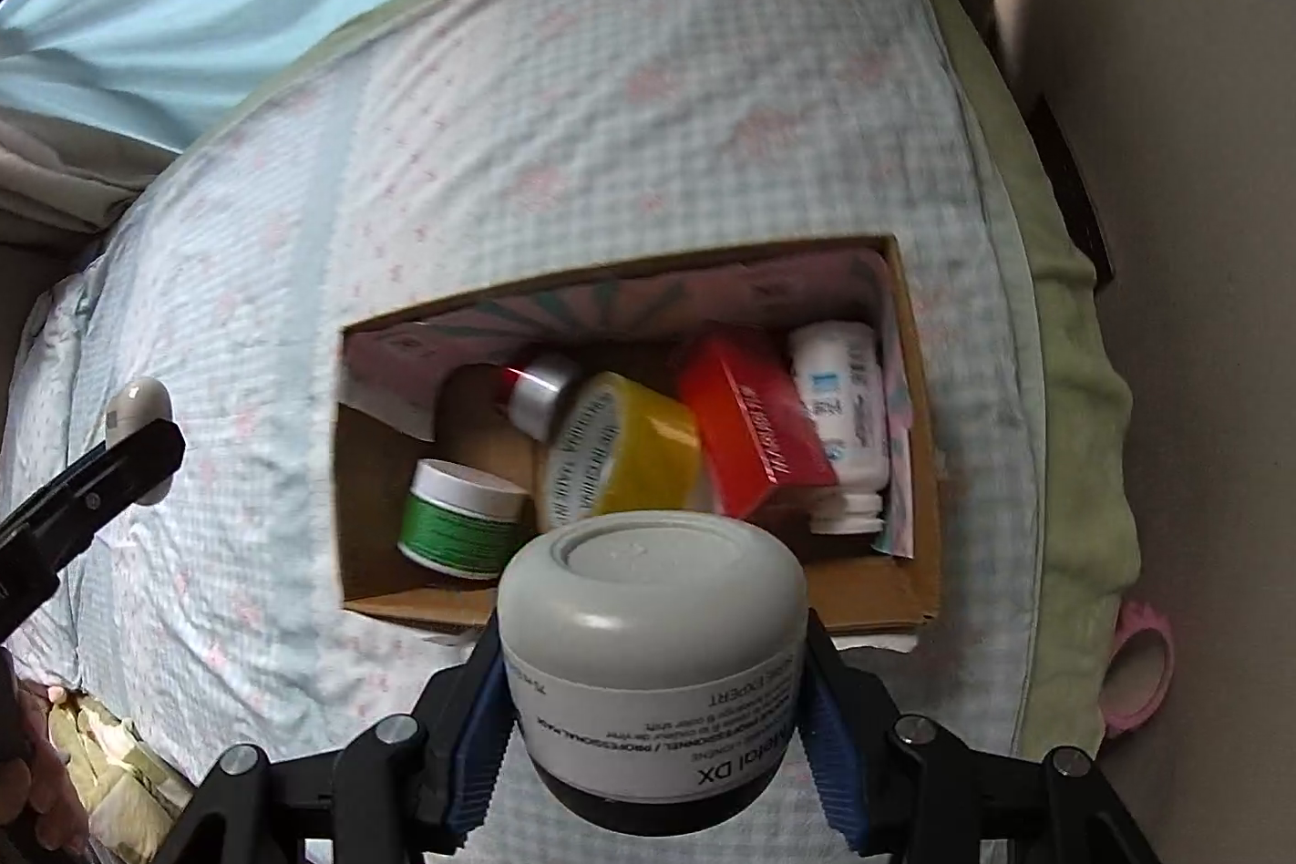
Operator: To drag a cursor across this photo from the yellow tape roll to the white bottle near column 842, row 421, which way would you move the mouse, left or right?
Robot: right
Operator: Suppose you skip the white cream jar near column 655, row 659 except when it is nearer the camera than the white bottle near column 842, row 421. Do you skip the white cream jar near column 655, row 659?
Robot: no
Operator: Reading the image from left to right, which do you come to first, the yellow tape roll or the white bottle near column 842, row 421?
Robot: the yellow tape roll
